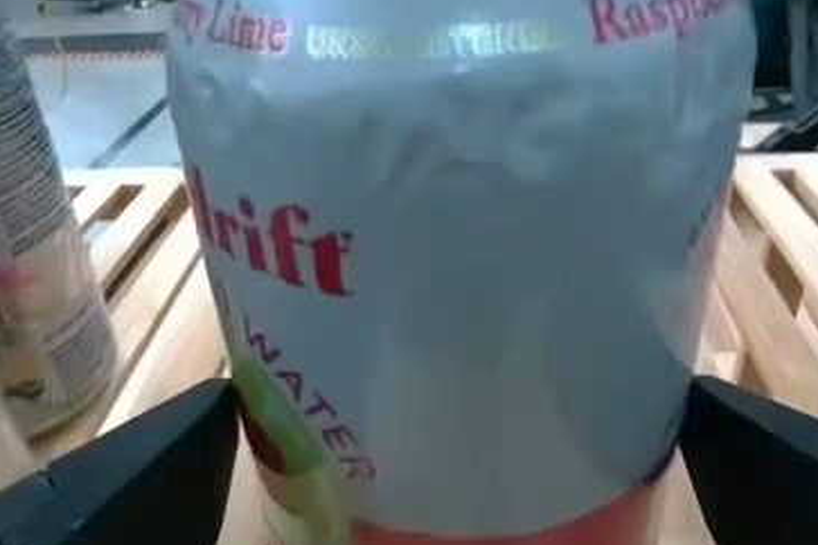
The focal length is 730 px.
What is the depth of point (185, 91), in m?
0.07
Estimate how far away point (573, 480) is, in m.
0.08
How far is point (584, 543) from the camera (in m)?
0.08
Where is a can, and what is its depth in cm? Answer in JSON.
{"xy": [440, 325], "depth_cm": 6.6}
